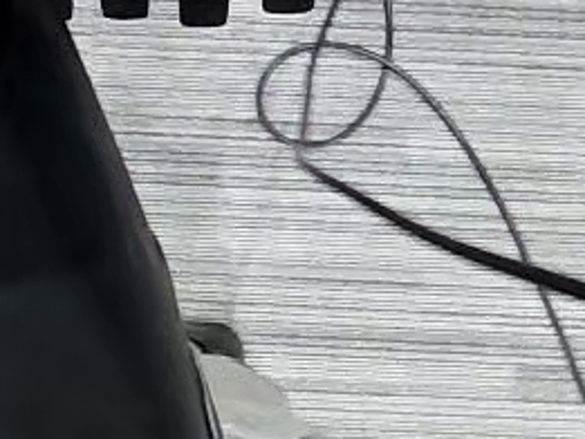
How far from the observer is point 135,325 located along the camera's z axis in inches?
3.02

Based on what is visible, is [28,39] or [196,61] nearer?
[28,39]

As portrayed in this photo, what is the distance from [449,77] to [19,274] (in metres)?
0.664

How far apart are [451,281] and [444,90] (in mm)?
186

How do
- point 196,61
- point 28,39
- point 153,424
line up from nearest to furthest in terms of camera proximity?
point 28,39
point 153,424
point 196,61

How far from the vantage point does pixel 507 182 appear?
0.708 m

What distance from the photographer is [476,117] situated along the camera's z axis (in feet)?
2.278

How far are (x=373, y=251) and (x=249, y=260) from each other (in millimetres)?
120

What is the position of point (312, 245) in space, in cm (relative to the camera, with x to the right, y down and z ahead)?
(1.7, 2.4, 67.9)

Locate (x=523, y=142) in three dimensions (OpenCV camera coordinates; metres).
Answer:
(0.218, -0.078, 0.707)

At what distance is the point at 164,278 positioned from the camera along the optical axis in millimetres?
86

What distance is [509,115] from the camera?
701 mm

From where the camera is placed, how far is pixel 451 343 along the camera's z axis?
71.7cm

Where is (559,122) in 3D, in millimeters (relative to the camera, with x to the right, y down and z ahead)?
(253, -98, 712)

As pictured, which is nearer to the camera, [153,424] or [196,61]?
[153,424]

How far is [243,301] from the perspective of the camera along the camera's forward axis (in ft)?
2.204

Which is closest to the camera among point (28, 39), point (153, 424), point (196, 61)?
point (28, 39)

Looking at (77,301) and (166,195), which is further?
(166,195)

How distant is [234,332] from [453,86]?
0.321 meters

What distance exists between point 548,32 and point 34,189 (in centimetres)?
71.9

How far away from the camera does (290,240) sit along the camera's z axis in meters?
0.674

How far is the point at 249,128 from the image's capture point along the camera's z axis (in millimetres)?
655

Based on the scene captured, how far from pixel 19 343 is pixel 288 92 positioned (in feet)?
1.995
